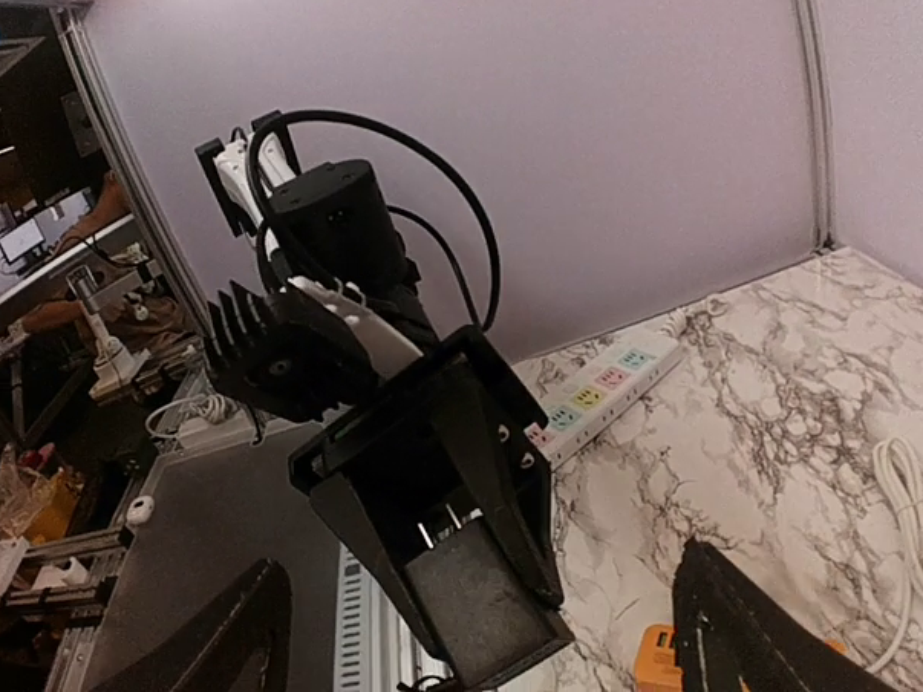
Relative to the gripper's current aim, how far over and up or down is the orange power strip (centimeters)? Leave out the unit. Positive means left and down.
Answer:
(-13.5, +27.6)
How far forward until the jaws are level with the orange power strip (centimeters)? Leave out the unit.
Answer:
10.3
